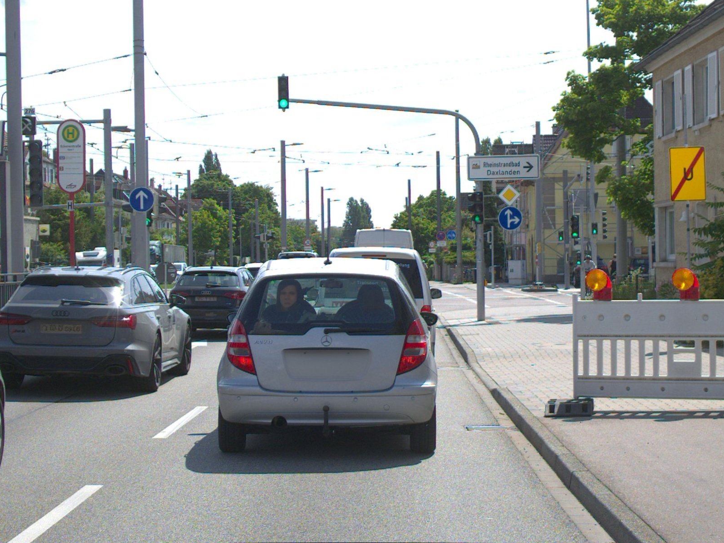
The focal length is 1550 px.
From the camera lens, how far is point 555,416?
1471 centimetres

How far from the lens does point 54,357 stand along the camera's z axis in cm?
1715

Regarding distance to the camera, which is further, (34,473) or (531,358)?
(531,358)

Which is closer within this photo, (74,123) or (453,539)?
(453,539)

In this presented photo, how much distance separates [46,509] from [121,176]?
937 inches

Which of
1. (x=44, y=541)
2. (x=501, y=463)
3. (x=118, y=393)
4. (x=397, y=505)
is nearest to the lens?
(x=44, y=541)

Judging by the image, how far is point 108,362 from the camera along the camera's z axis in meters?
17.3

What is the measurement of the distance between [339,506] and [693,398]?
18.8 feet

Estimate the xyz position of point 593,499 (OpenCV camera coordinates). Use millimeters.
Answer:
(1473, 1444, 9902)

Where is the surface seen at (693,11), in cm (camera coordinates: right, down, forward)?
(854, -667, 3999)

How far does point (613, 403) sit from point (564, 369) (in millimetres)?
6314

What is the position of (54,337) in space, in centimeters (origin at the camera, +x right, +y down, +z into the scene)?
(-343, 73, 1727)

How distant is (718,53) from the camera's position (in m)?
32.3

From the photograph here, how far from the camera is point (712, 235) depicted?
1309 inches

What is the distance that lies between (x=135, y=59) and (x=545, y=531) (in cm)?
2916

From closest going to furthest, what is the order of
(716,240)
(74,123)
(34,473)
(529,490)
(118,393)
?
(529,490), (34,473), (118,393), (74,123), (716,240)

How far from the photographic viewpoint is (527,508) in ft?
32.2

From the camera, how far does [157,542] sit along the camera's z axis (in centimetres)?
856

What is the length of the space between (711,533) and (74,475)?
487 cm

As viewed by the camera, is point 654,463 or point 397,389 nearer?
point 654,463

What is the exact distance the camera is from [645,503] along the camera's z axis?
9.32 meters

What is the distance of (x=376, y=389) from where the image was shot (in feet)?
38.7

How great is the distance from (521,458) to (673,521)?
3820 mm
